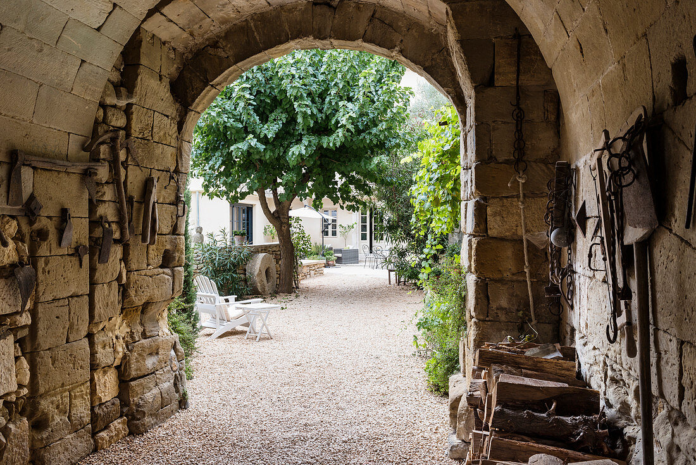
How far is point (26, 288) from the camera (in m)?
2.924
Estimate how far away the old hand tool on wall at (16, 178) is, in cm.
286.5
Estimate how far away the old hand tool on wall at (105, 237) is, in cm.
351.0
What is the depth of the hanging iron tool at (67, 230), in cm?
320.7
